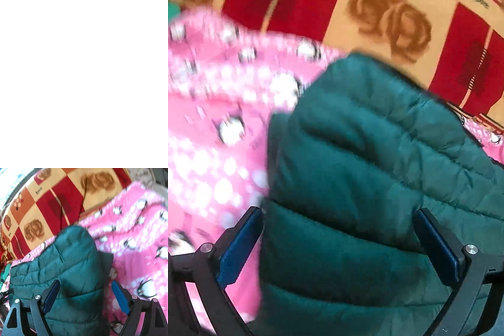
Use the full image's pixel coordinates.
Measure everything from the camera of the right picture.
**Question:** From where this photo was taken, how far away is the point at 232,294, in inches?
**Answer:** Its depth is about 4.7 in.

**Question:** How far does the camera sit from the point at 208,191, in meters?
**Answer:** The camera is 0.151 m from the point at 208,191.

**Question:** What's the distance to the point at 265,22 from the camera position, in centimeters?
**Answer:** Close to 28.3 cm.

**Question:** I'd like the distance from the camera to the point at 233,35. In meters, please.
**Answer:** Approximately 0.262 m.

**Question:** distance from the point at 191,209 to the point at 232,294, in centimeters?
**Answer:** About 8.9 cm apart.

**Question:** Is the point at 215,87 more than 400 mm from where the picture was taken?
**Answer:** No.

